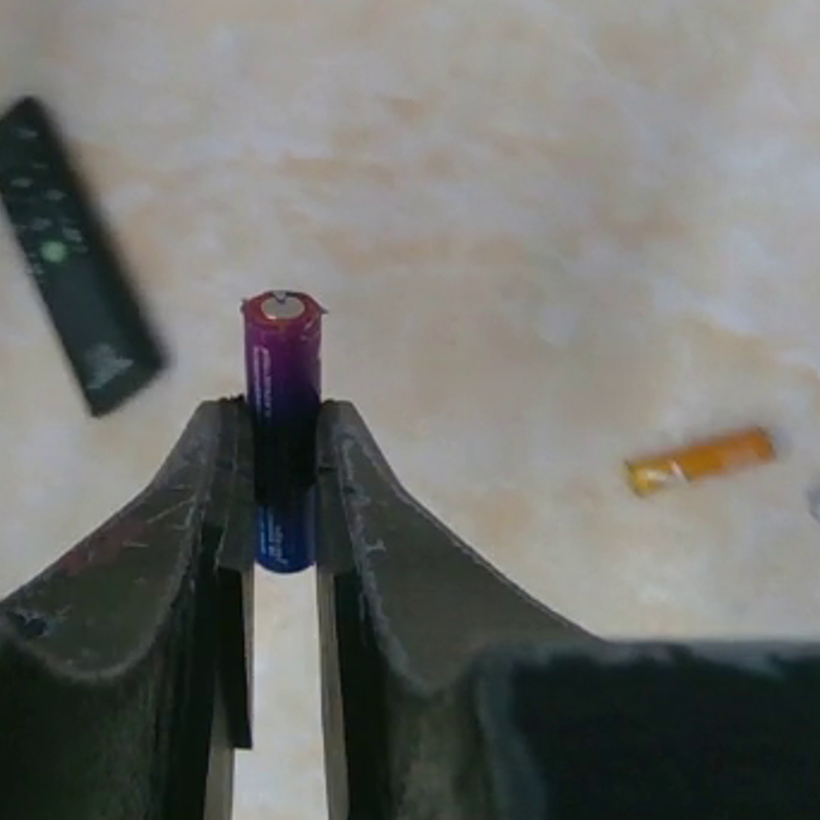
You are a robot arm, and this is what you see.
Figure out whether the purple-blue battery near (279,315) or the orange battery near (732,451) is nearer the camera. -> the purple-blue battery
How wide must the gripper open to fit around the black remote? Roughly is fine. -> around 0.04 m
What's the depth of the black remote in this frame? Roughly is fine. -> around 0.45 m
